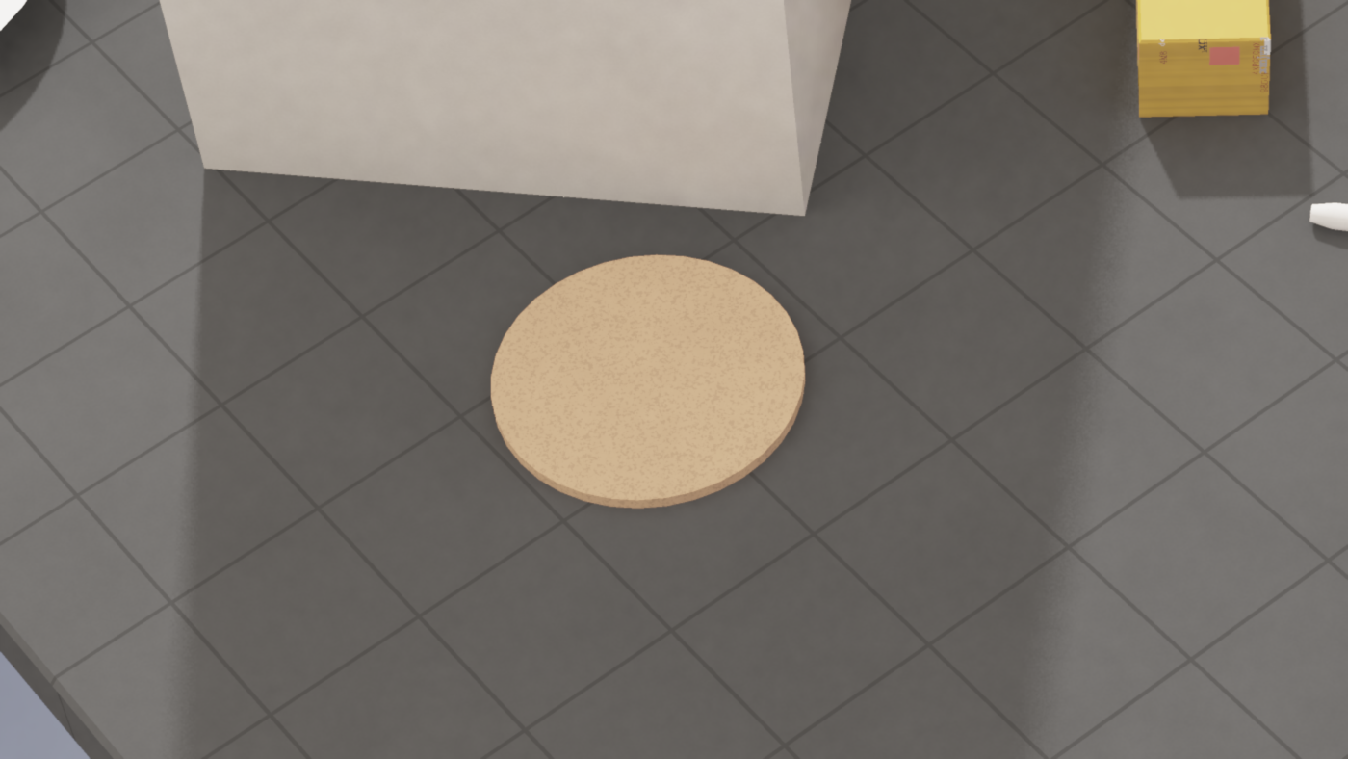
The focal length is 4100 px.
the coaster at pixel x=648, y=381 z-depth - 1.27 m
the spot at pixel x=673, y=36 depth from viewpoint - 1.25 m
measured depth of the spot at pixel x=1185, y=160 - 1.31 m
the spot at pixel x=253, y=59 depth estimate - 1.30 m
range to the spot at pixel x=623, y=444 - 1.25 m
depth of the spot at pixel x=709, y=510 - 1.24 m
